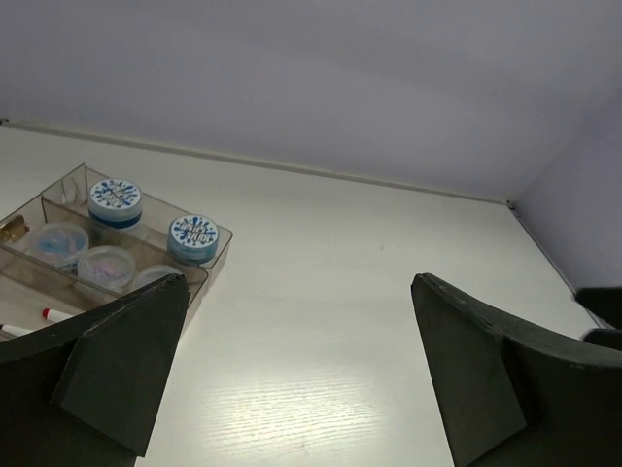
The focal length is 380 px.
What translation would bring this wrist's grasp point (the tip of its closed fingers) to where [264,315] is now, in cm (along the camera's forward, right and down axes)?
(37.5, -6.2, 8.9)

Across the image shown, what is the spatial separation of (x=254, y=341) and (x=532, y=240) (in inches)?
29.90

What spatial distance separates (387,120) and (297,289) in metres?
0.416

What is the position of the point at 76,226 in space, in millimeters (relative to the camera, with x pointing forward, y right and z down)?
(458, -289, -16)

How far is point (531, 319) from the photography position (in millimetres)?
712

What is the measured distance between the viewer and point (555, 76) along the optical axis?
0.773 meters

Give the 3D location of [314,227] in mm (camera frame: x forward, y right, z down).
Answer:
(684, 1, -21)

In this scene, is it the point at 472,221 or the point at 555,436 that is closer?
the point at 555,436

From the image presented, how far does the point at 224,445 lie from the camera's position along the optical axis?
0.400 m

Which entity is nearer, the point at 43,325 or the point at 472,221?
the point at 43,325

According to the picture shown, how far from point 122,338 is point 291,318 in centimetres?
44.2

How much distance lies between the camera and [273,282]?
0.568 metres

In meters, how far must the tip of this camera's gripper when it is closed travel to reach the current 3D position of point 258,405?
0.345

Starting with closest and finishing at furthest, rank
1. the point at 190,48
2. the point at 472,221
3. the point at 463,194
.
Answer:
1. the point at 190,48
2. the point at 472,221
3. the point at 463,194

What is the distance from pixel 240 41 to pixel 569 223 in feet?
2.760

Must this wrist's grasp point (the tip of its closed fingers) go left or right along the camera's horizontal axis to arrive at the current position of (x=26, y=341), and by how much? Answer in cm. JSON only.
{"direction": "left", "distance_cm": 5.7}

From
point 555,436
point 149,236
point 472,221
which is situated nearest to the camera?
point 555,436

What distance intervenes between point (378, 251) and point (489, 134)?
0.411m

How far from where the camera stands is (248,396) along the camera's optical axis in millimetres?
443

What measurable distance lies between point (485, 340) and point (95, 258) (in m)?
0.462

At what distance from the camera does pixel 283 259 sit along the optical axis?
60.7cm

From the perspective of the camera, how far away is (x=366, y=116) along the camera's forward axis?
76.2 cm

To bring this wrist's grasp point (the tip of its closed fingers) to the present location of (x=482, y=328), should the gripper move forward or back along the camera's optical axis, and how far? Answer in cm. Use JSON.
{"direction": "back", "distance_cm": 6.1}

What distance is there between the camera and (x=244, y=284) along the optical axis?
1.799 ft

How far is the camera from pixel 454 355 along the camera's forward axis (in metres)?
0.108

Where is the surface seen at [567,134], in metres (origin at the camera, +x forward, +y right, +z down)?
(0.896, 0.604, -0.248)

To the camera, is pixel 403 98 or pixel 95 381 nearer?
pixel 95 381
